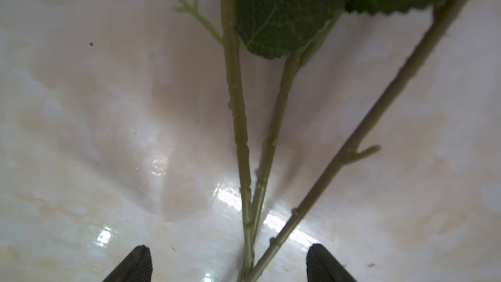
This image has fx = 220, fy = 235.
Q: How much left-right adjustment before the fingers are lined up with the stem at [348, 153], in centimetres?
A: 5.0 to the right
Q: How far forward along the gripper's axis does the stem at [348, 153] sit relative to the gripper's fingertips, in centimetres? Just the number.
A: 1.6
